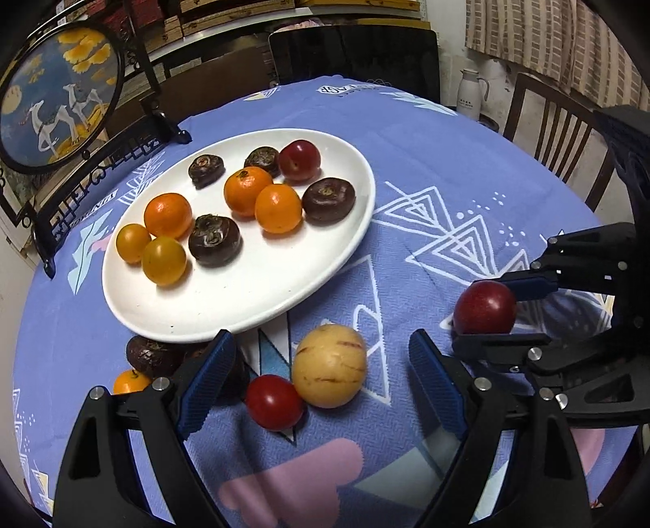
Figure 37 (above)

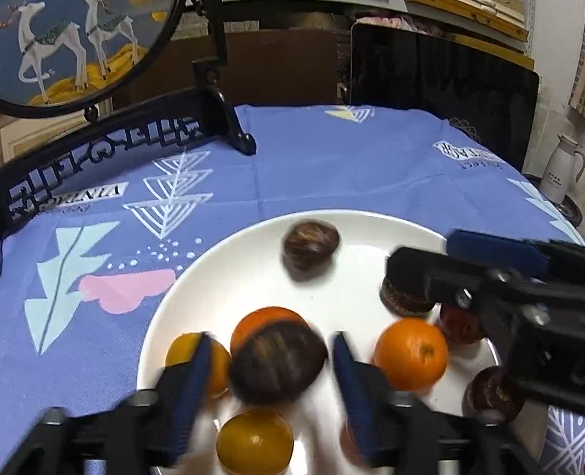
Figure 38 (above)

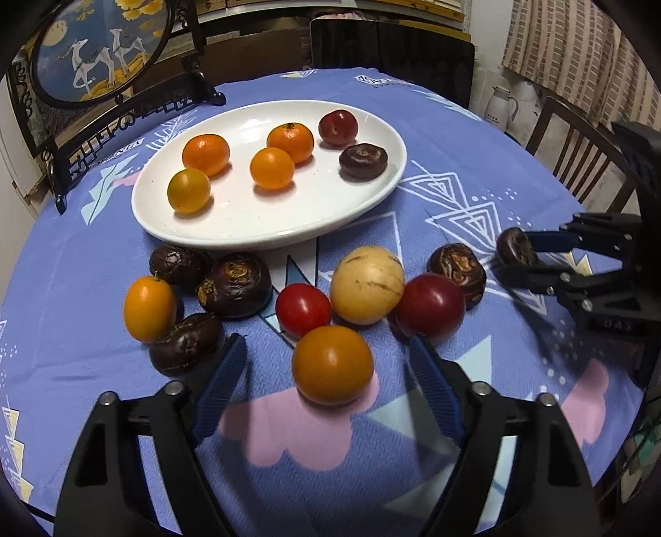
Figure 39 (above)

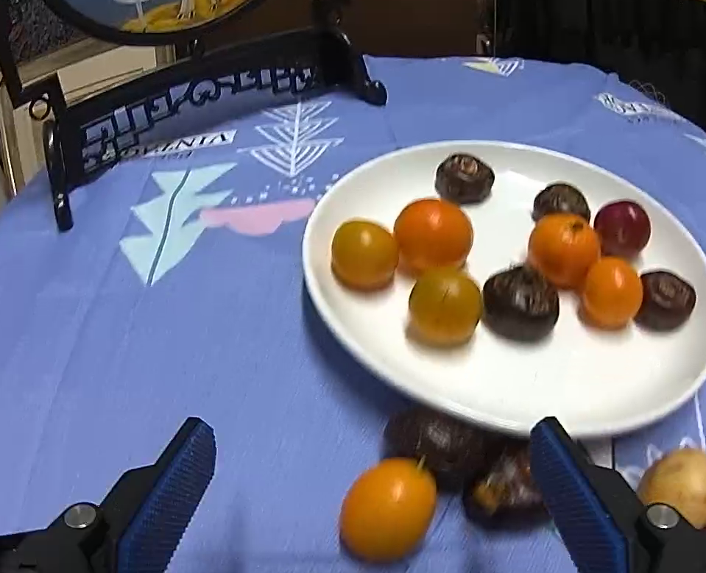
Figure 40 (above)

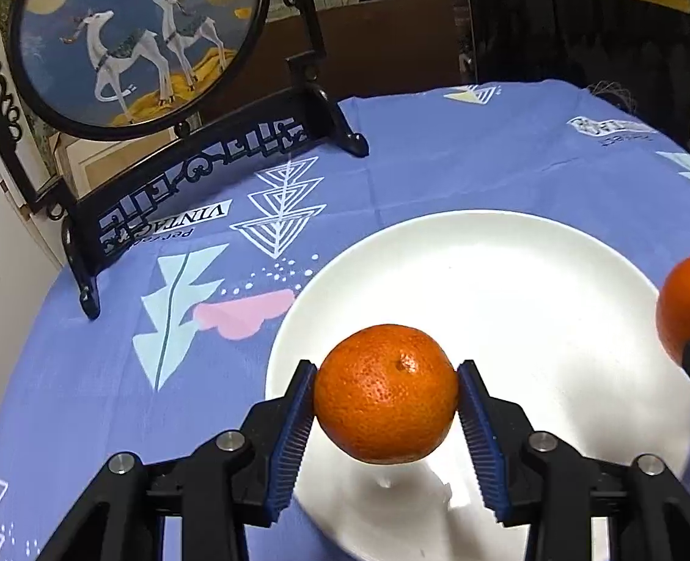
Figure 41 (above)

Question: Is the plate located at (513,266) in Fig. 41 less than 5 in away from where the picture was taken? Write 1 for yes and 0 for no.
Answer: 0

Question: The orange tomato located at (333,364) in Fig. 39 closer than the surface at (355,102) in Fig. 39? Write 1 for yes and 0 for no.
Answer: 1

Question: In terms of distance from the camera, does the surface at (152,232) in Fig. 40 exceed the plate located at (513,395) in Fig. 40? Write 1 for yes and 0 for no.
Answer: 1

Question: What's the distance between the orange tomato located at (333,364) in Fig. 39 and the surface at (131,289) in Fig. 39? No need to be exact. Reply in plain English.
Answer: Straight line: 5 in.

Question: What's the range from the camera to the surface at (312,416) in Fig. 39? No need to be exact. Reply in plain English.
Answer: It's 4 in away.

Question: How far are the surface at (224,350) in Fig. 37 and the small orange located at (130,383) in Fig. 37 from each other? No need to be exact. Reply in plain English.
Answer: Best guess: 3 in.

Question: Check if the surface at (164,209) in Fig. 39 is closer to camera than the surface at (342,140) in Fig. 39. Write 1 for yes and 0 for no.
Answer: 1

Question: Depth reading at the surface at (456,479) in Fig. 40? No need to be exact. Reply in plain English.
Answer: That's 6 in.

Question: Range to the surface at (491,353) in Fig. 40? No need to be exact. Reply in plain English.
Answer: 9 in.

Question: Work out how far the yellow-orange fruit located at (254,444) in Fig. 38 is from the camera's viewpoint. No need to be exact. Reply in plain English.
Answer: Approximately 4 in.

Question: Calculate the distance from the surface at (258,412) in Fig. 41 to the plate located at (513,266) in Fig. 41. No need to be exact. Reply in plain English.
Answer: Estimated: 9 in.

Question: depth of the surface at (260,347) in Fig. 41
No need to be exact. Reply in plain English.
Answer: Approximately 11 in.

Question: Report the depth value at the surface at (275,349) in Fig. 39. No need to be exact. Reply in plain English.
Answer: Looks like 5 in.

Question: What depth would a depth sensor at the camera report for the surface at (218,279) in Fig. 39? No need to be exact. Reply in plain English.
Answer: 5 in, roughly.

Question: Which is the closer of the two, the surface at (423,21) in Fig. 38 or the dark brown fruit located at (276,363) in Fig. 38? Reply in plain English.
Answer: The dark brown fruit located at (276,363) in Fig. 38 is closest.

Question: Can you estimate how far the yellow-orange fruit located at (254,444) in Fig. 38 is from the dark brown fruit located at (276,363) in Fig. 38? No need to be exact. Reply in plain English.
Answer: Roughly 2 in.

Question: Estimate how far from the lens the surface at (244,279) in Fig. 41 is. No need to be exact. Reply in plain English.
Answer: Approximately 13 in.

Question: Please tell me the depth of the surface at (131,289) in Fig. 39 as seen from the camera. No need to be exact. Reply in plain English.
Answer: Approximately 5 in.

